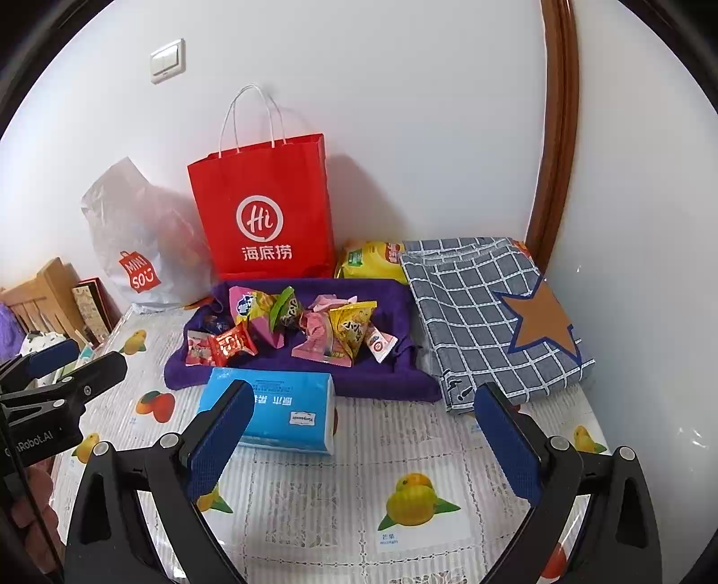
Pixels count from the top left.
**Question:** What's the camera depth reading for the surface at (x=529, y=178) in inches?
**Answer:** 19.4 inches

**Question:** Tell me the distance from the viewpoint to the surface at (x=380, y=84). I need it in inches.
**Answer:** 15.0 inches

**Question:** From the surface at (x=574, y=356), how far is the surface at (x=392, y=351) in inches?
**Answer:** 11.2 inches

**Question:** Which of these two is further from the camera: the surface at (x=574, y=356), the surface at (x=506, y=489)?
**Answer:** the surface at (x=574, y=356)

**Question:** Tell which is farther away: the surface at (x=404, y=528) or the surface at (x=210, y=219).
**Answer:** the surface at (x=210, y=219)

